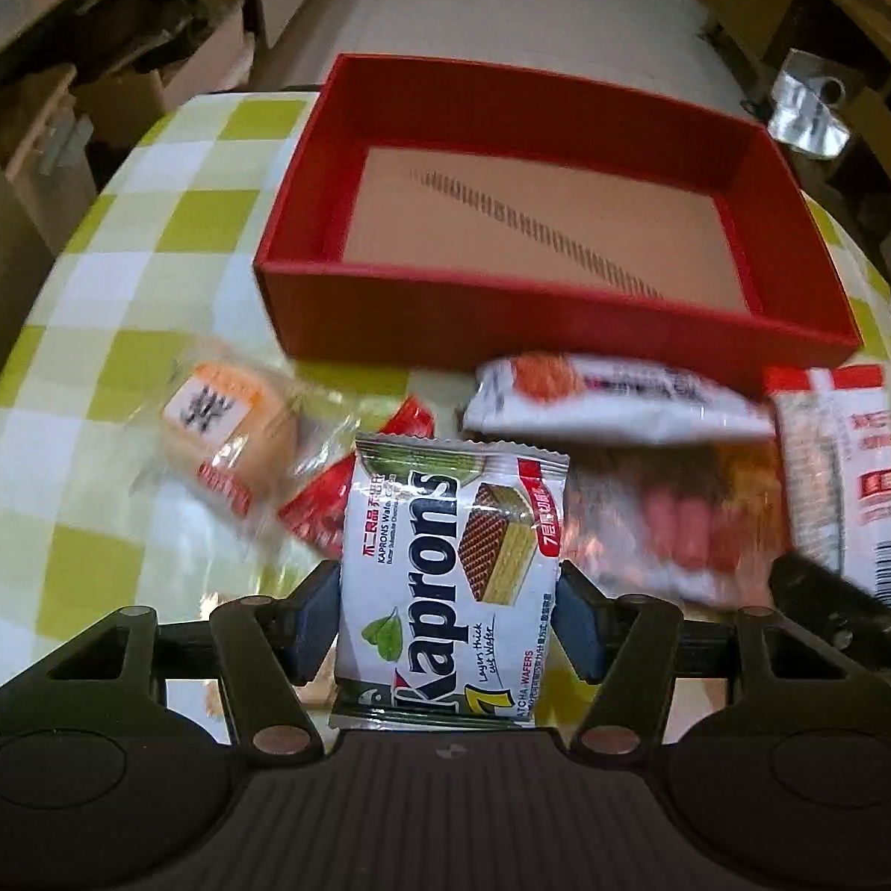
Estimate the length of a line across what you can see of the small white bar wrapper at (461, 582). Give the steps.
Physical size ≈ 5.5 cm
Endpoints: (342, 575), (554, 589)
Apparent size = √((554 − 342)² + (589 − 575)²) = 212 px
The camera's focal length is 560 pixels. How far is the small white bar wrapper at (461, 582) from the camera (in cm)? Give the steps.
Distance from the camera = focal length × physical size ÷ apparent size = 560 × 5.5 ÷ 212 = 14.5 cm
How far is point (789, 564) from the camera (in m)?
0.135
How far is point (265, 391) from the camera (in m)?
0.213
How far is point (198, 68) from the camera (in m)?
0.495
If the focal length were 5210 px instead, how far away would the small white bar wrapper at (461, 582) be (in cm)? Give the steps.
Distance from the camera = focal length × physical size ÷ apparent size = 5210 × 5.5 ÷ 212 = 135.2 cm
